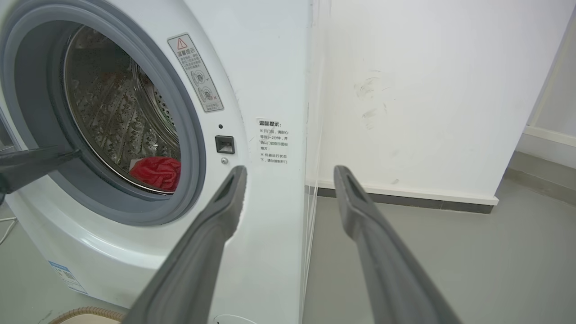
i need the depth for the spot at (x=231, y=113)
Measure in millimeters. about 249 mm
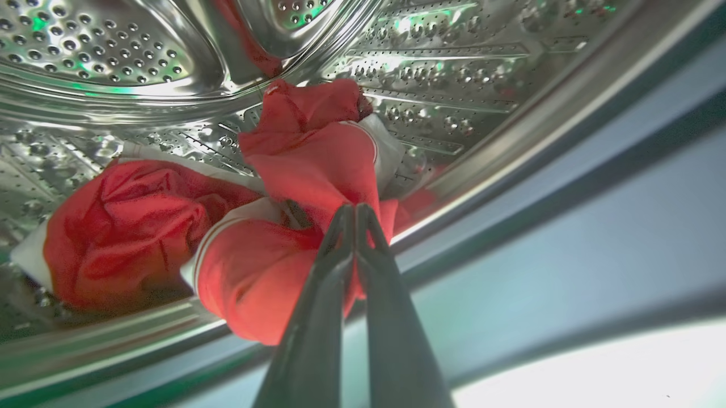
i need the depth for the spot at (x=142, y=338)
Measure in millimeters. about 150 mm
